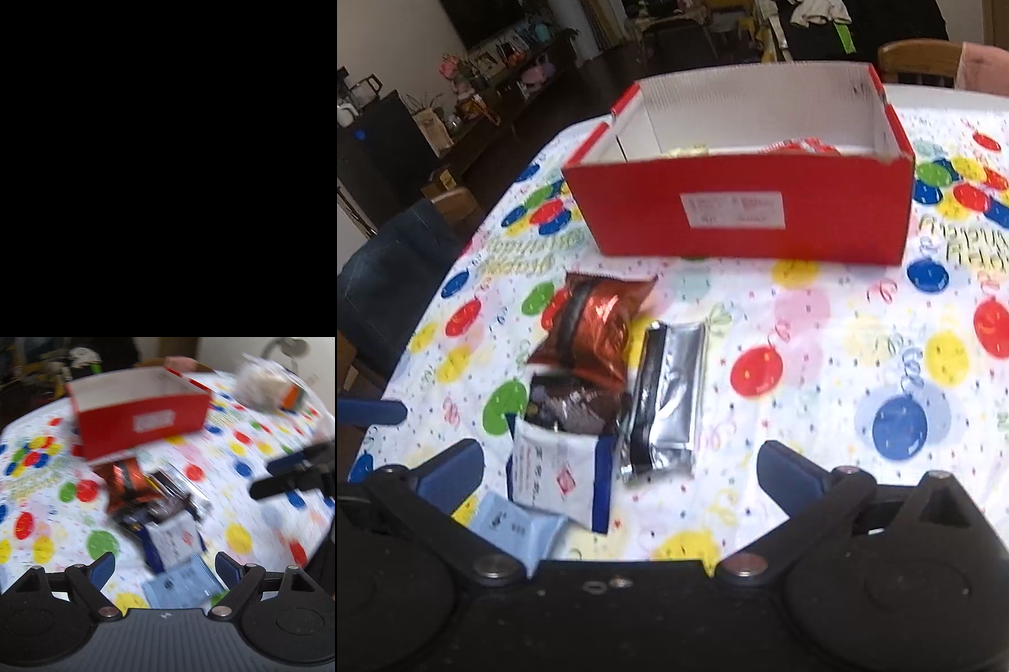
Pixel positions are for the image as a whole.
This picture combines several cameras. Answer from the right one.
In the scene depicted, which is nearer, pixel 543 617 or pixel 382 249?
pixel 543 617

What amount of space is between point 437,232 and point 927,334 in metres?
0.700

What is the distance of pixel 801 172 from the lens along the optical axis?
271mm

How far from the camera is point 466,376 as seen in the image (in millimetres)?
361

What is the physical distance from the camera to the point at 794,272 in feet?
1.107

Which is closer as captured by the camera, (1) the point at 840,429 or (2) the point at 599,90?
(1) the point at 840,429

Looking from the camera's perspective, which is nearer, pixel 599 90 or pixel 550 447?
pixel 550 447

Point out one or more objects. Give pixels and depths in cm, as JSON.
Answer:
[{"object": "open red box", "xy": [738, 208], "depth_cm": 31.7}, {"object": "copper-orange foil pack", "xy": [597, 328], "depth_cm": 29.4}, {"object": "pale blue pack", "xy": [512, 521], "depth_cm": 23.6}, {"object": "table", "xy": [829, 368], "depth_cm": 27.9}, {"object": "dark brown pack", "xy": [574, 408], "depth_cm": 26.1}, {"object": "tablecloth", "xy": [858, 356], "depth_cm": 27.8}]

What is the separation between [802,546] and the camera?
6.3cm

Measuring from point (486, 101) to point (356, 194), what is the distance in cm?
125.1

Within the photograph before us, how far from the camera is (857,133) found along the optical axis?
0.417 m

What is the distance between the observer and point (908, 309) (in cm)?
28.8

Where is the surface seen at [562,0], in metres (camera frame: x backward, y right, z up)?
(-3.362, -1.038, 3.615)

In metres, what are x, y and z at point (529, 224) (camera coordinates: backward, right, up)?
(-0.497, -0.177, 0.141)

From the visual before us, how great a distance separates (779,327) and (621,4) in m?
5.084

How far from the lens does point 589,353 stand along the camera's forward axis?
0.287m

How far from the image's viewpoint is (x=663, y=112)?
471 millimetres

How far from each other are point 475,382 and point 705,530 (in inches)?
9.64
